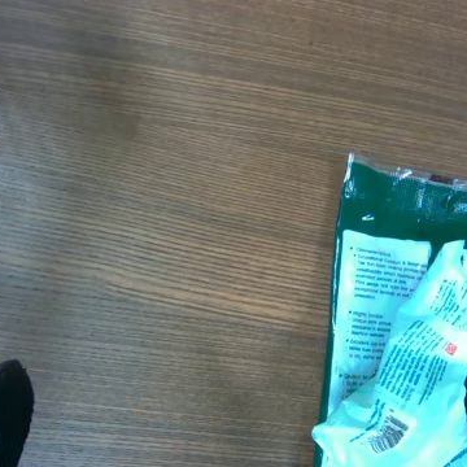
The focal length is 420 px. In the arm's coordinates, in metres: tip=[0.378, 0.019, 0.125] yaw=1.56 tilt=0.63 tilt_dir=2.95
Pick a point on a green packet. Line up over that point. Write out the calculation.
Green packet: at (410, 209)
Going straight down, the gripper lands at: (217, 337)
Error right in the image ≈ 0.111 m
Error up in the image ≈ 0.073 m
Image right, in the arm's axes = (cos(yaw), sin(yaw)) = (cos(1.56), sin(1.56)) = (0.011, 1.000)
Image up, in the arm's axes = (-sin(yaw), cos(yaw)) = (-1.000, 0.011)
Move = error right × image right + error up × image up = 0.111 × (0.011, 1.000) + 0.073 × (-1.000, 0.011) = (-0.072, 0.112) m
Goal = tip + move = (0.378, 0.019) + (-0.072, 0.112) = (0.306, 0.131) m
Distance to move = √((-0.072)² + 0.112²) = 0.133 m
Already lined up (within 0.02 m)? 0.133 ≥ 0.02, so no
